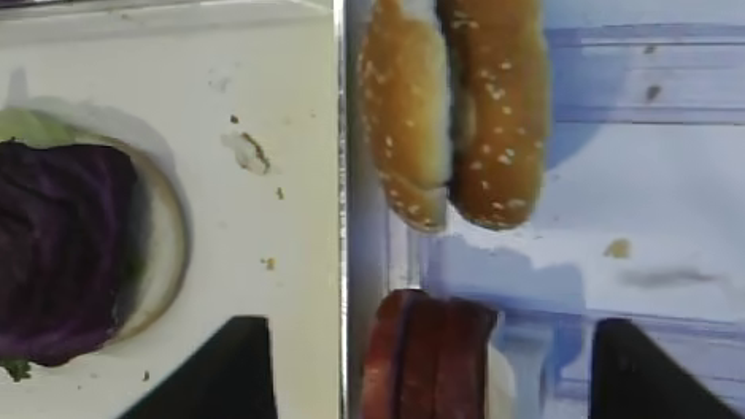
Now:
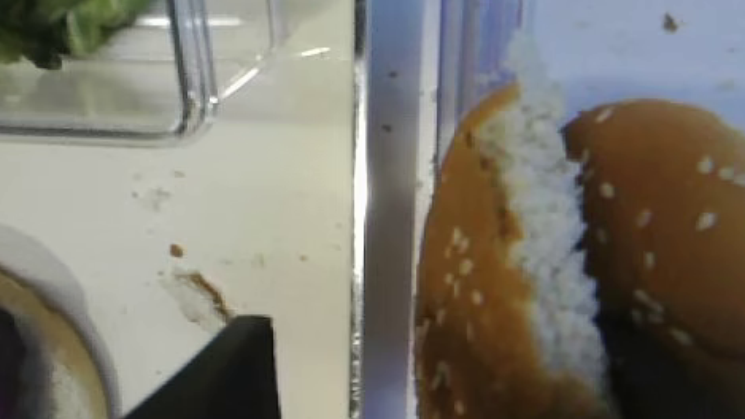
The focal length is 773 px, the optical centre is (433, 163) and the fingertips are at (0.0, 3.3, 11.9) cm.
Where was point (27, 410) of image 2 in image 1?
[134, 232]
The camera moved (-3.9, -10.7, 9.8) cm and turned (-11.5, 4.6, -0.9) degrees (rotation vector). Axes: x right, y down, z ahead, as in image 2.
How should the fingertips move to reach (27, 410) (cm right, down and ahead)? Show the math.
Match in image 1: (134, 232)
Lens distortion: small
With the camera's turn undone = (134, 232) rotated by (11.5, -4.6, 0.9) degrees = (59, 71)
Parallax in y = 71 − 410 = -339 px
Pixels from centre = 71 − 163 = -92 px
Depth = (focal length × move down − pixels from centre × move ahead) / parallax = (773 × (-10.7) − (-92) × 9.8) / (-339) = (-8271.1 − (-901.6)) / (-339) = -7369.5 / (-339) = 21.7 cm
Right of the camera ≈ -11.2 cm
Down from the camera ≈ 6.9 cm
From the fingertips = (right, down, depth) − fingertips = (-11.2, 6.9, 21.7) − (0.0, 3.3, 11.9) = (-11.2, 3.6, 9.8) cm
Would the fingertips close on that exact spot? no
